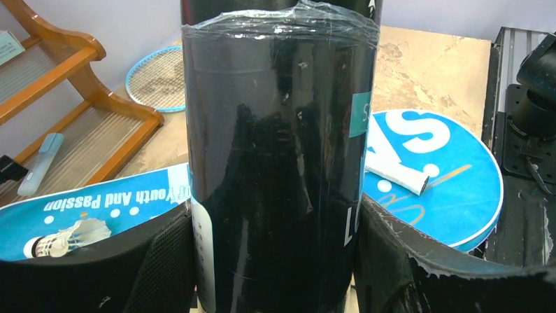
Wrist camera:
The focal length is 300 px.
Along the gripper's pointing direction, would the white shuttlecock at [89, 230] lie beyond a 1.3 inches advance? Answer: Yep.
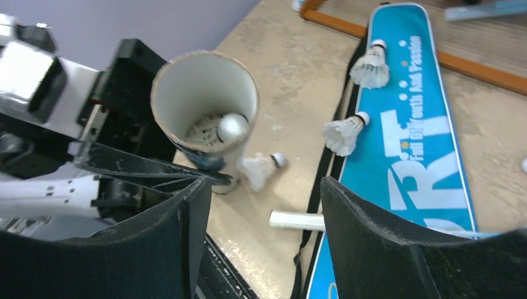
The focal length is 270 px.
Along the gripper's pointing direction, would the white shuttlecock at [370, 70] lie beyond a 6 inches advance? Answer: Yep.
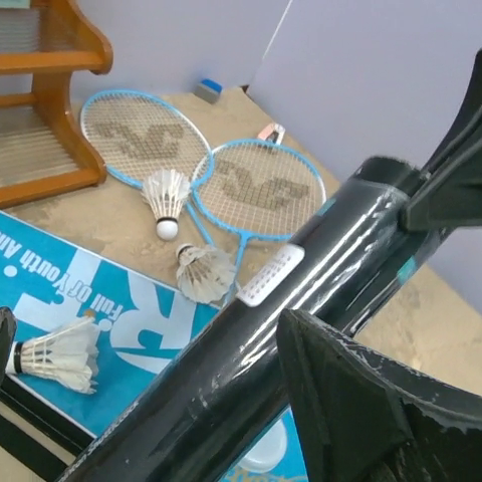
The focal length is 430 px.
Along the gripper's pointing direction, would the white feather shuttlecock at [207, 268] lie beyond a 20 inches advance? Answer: Nope.
